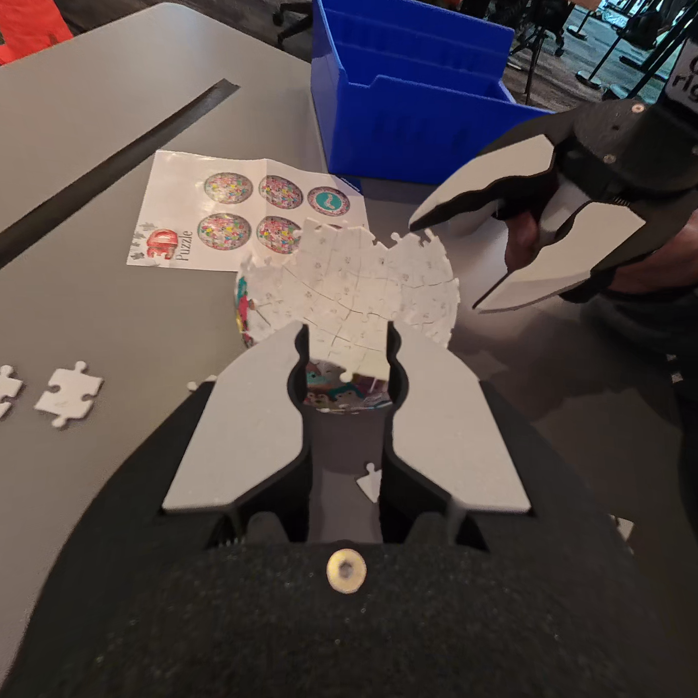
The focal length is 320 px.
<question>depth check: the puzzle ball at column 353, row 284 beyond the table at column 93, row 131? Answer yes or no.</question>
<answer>no</answer>
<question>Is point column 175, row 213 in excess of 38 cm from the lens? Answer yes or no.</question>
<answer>no</answer>
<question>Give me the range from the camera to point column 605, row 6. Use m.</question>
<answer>3.860 m</answer>
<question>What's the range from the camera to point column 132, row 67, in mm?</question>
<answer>369 mm</answer>
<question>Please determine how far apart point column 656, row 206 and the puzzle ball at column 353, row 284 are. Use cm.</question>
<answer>16.6 cm</answer>
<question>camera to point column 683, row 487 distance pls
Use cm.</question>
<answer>27.4 cm</answer>
